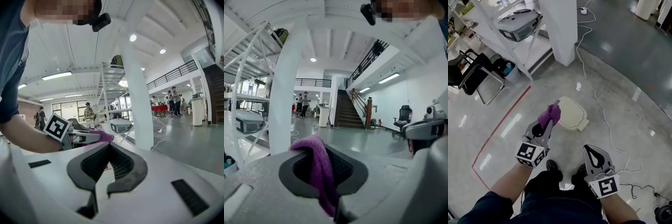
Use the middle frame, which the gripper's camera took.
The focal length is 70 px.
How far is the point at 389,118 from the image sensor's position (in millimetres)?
3169

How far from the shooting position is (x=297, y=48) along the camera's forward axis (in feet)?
2.39

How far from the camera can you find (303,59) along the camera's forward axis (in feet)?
18.13

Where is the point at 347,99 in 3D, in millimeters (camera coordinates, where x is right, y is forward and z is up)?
(809, 4930, 830)

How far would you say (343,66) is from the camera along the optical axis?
630.2 centimetres

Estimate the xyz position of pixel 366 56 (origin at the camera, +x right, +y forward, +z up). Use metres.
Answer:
(1.725, 3.143, 2.926)

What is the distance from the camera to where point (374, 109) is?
4.36 m

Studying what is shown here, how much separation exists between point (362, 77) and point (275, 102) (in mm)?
4062

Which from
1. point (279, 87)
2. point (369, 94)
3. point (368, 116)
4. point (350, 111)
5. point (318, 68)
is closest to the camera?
point (279, 87)

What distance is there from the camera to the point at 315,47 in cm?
442.0

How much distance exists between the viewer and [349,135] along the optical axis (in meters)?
1.97

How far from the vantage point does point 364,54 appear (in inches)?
198.25

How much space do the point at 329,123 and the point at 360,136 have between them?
164.9cm

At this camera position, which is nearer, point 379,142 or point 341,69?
point 379,142

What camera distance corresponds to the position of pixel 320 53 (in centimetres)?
517.1

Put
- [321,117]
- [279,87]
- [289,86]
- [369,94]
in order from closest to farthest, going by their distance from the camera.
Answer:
[279,87], [289,86], [321,117], [369,94]

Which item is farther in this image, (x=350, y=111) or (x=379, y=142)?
(x=350, y=111)

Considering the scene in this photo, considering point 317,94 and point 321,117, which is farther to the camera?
point 317,94

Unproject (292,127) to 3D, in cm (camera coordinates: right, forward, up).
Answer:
(-130.3, 184.6, -47.3)

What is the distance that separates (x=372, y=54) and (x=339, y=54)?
4.14 m

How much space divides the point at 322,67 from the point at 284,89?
6.77m

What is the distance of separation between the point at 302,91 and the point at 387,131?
7.07 meters

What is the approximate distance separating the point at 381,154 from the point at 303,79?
7.35m
